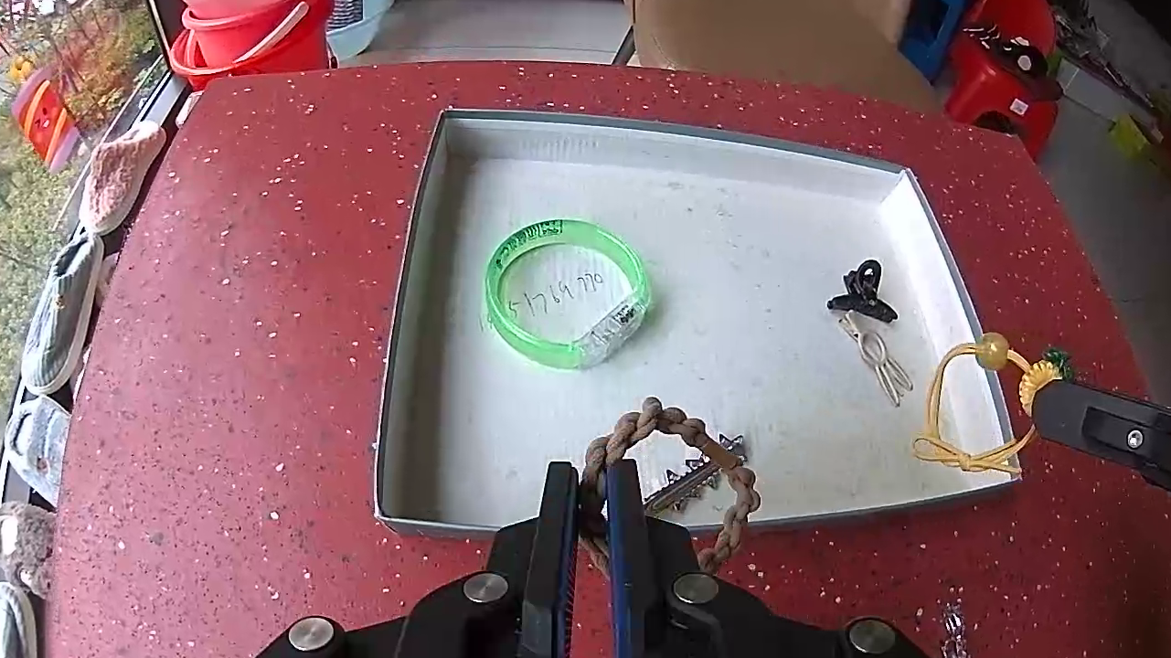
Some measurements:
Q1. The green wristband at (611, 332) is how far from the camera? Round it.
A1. 25 centimeters

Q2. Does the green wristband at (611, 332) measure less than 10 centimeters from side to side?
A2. yes

